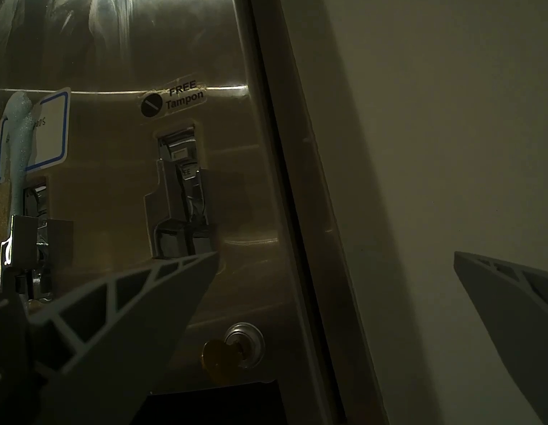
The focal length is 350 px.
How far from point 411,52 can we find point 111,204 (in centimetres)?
23.1

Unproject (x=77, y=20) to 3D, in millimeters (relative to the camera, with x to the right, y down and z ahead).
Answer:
(-165, -151, 267)

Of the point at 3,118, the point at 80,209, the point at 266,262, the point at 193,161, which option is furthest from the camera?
the point at 3,118

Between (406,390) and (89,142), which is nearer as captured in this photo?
(406,390)

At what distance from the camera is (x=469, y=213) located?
210mm

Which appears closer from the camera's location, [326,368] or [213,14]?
[326,368]

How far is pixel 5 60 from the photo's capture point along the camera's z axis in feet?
0.966

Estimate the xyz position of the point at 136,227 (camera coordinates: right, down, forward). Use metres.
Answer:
(-0.083, 0.010, 0.220)

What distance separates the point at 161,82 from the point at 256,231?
0.119 meters

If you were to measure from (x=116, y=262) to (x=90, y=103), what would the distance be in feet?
0.370

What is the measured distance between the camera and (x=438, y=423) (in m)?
0.202

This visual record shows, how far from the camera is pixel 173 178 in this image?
0.212m

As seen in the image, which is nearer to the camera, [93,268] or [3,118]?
[93,268]

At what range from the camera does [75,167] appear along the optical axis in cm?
24.3

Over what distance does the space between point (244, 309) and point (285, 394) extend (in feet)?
0.154

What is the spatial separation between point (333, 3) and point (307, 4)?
2.2 centimetres

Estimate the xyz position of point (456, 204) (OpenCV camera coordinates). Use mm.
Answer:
(118, -3, 213)

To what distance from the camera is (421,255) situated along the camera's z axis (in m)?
0.217

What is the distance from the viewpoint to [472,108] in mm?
216

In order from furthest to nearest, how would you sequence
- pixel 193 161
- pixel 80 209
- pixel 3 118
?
pixel 3 118 → pixel 80 209 → pixel 193 161

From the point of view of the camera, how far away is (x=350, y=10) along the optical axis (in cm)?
25.3

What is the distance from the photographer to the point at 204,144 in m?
0.210

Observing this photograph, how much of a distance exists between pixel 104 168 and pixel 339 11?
20.9 cm
